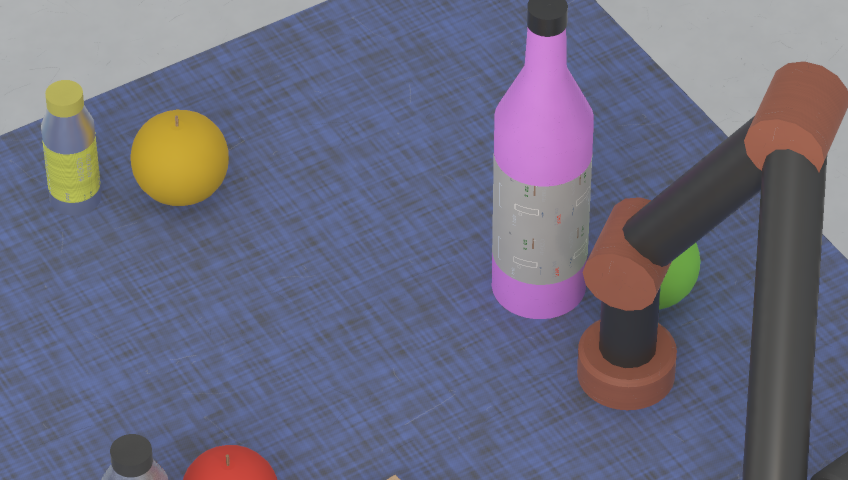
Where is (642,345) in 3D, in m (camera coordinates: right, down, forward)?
(0.167, 0.081, 2.596)

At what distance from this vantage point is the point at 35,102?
3.932 meters

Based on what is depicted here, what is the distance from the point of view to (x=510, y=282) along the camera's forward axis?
8.779 ft

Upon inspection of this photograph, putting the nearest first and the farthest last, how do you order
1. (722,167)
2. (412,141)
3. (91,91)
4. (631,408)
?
(722,167), (631,408), (412,141), (91,91)

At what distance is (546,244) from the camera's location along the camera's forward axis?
263.2cm

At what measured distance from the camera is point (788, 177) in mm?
2367

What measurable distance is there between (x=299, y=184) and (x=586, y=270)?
35.3cm

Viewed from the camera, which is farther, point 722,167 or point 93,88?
point 93,88

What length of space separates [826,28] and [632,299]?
154.0cm

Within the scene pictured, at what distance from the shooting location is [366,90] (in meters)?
2.877

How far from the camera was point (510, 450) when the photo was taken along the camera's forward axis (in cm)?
260.0

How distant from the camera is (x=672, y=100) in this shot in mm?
2867

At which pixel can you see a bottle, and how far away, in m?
[542, 176], 2.578 m

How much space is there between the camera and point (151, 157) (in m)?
2.735

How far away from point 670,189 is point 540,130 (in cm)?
12.5

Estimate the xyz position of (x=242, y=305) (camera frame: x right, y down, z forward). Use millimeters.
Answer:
(-145, 52, 2705)

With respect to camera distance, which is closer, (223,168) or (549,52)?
(549,52)

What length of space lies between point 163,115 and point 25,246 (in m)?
0.154
